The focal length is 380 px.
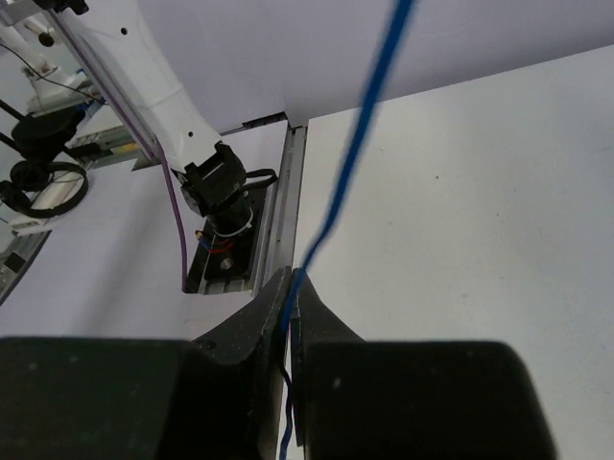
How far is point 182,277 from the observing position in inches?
21.20

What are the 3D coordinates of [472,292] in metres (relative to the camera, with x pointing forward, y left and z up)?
(0.402, -0.178, -0.061)

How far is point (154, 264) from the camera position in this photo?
0.599m

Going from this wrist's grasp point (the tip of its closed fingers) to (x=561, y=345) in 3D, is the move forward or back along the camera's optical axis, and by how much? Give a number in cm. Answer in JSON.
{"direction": "forward", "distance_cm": 19.1}

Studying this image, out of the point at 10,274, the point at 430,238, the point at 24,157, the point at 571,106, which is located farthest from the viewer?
the point at 24,157

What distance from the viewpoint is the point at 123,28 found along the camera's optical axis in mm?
368

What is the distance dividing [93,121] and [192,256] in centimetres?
73.2

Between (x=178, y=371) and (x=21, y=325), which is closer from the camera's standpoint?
(x=178, y=371)

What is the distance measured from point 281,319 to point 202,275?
0.479 m

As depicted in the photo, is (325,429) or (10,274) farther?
(10,274)

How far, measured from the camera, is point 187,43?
0.696 meters

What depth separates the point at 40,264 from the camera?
70.7cm

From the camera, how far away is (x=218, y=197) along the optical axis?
0.491 m

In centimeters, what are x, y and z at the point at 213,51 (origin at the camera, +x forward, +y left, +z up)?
(70.4, 17.7, 34.9)

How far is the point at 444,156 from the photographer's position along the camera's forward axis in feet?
1.844

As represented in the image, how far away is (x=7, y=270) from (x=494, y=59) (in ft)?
3.282

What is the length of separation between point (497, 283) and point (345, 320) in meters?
0.168

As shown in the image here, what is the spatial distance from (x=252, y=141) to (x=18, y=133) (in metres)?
1.197

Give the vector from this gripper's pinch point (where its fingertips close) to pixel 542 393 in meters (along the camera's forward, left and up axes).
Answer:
(0.170, -0.209, -0.119)

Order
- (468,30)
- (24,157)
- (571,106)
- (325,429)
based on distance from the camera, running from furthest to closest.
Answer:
(24,157) → (468,30) → (571,106) → (325,429)

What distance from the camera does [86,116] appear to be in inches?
50.06

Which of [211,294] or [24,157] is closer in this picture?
[211,294]

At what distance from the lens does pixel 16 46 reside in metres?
1.119

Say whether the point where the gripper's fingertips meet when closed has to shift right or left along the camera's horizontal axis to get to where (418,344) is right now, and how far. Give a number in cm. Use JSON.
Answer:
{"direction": "right", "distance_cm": 1.6}

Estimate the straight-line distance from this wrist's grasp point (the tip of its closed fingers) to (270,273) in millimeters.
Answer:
372

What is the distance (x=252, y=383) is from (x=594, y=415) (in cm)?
36.8

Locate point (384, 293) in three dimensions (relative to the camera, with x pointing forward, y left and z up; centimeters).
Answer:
(43.5, -8.9, -6.7)
